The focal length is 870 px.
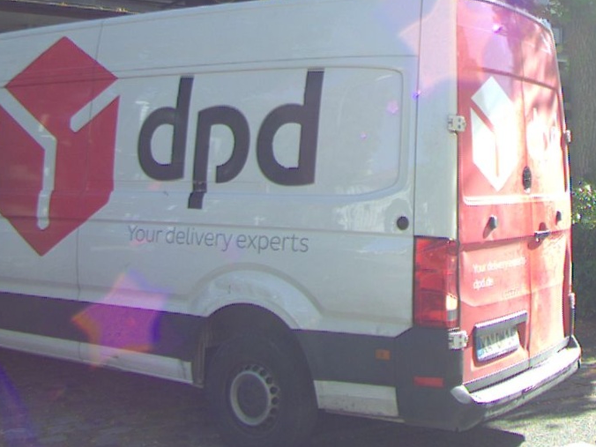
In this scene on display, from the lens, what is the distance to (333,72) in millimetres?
4567

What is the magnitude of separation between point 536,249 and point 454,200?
1068 mm

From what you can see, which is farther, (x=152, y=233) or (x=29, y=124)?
(x=29, y=124)

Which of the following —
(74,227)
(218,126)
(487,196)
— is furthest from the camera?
(74,227)

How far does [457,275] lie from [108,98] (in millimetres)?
2565

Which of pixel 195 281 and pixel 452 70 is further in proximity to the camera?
pixel 195 281

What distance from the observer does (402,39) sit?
14.4 feet

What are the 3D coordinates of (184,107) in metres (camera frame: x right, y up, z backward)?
(-0.67, 0.67, -5.18)

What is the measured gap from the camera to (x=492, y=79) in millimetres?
4713

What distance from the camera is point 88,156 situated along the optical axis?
567 centimetres

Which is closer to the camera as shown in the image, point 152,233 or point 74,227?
point 152,233

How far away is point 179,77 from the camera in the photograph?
16.9ft

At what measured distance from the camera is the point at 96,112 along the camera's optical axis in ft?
18.6

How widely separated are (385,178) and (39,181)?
2688 mm

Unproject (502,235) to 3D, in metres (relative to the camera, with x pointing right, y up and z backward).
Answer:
(1.14, -0.06, -4.79)

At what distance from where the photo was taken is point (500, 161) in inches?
188

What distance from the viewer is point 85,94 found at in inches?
224

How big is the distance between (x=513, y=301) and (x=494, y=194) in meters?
0.64

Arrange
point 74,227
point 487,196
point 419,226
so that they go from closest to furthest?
point 419,226 → point 487,196 → point 74,227

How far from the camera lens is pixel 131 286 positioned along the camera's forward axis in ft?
17.8

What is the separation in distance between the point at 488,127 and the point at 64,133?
9.28ft

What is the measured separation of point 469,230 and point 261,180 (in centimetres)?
119

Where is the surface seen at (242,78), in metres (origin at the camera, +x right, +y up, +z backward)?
(-0.32, 0.81, -4.96)
